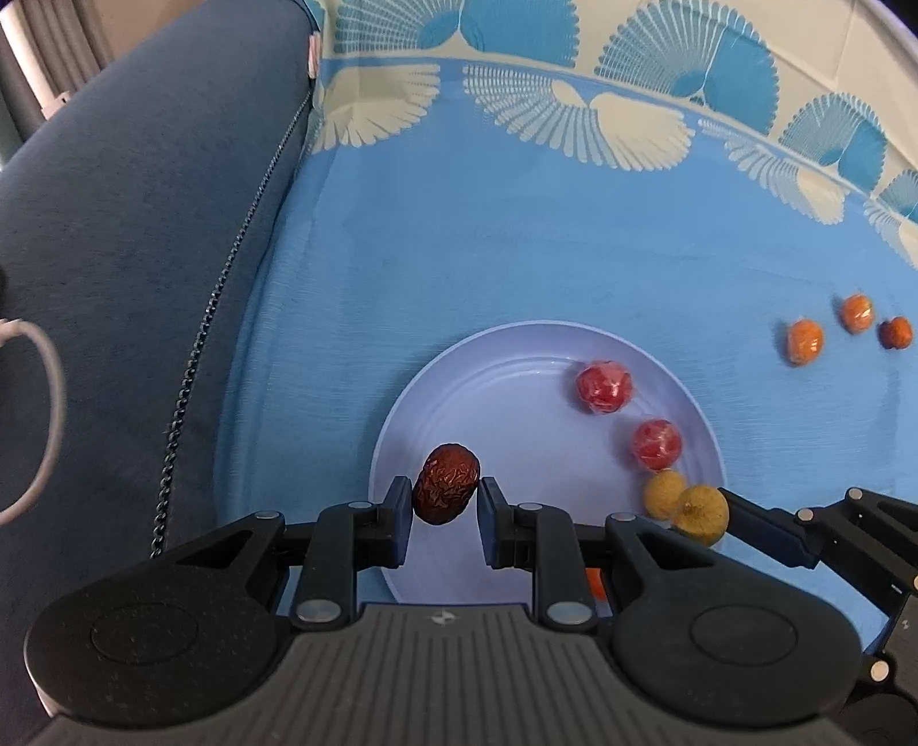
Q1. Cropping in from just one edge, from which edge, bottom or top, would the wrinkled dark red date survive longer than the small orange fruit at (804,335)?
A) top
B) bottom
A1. A)

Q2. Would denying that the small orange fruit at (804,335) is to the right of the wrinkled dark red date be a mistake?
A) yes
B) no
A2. A)

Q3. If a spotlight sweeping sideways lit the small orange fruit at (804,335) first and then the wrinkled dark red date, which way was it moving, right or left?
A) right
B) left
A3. B)

